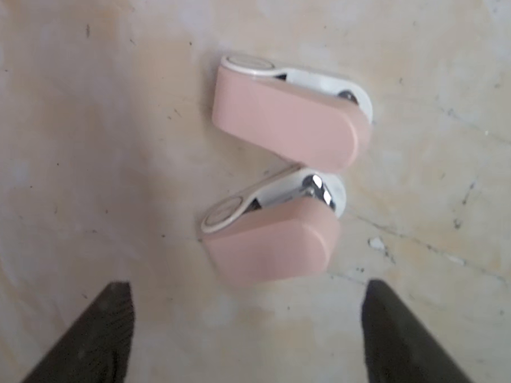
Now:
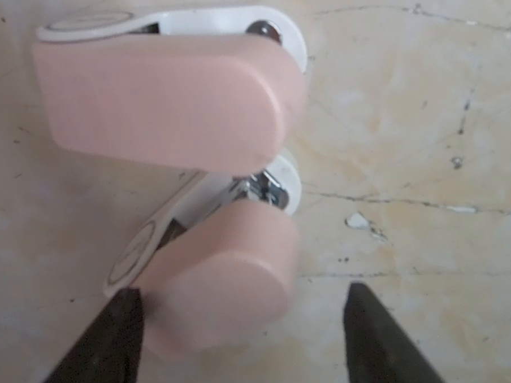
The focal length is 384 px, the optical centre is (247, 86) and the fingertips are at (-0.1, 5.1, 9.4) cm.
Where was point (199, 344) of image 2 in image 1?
[259, 284]
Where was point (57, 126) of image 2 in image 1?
[220, 115]
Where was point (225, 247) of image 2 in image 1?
[298, 217]
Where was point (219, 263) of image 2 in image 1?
[293, 226]
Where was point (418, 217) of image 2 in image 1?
[421, 255]
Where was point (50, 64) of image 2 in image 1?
[232, 82]
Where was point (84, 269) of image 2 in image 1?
[179, 217]
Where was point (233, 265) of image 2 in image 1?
[302, 231]
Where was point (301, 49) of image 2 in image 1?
[370, 115]
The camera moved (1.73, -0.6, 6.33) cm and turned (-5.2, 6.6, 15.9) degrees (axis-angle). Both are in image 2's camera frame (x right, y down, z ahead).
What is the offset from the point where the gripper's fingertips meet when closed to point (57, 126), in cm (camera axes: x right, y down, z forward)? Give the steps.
Same point in image 1: (220, 115)
Lens distortion: small
Corrected for the turn = (220, 115) rotated by (5.2, -6.6, -15.9) degrees = (180, 93)
Shift in x = 180 - 57 = 123 px
Pixels from centre = 180 - 247 = -67 px
Depth = (focal length * move right - pixels from centre * move ahead) / shift = (384 * 1.73 - (-67) * 6.33) / 123 = (664.32 - (-424.11)) / 123 = 1088.43 / 123 = 8.8 cm
Right of the camera = (x - centre x) * depth / focal length = (57 - 247) * 8.8 / 384 = -4.4 cm
Down from the camera = (y - centre y) * depth / focal length = (126 - 86) * 8.8 / 384 = 0.9 cm
From the fingertips = (right, down, depth) - fingertips = (-4.4, 0.9, 8.8) - (-0.1, 5.1, 9.4) = (-4.3, -4.2, -0.6) cm
Between the fingers? no
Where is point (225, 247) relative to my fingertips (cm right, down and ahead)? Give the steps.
Same point in image 1: (298, 217)
Lens distortion: small
Corrected for the turn = (298, 217) rotated by (5.2, -6.6, -15.9) degrees = (281, 166)
Shift in y = 166 - 247 = -81 px
Pixels from centre = 166 - 86 = 80 px
Depth = (focal length * move down - pixels from centre * move ahead) / shift = (384 * (-0.6) - 80 * 6.33) / (-81) = (-230.4 - 506.4) / (-81) = -736.8 / (-81) = 9.1 cm
Right of the camera: about -0.5 cm
Down from the camera: about 3.6 cm
From the fingertips = (right, down, depth) - fingertips = (-0.5, 3.6, 9.1) - (-0.1, 5.1, 9.4) = (-0.4, -1.5, -0.3) cm
Between the fingers? maybe
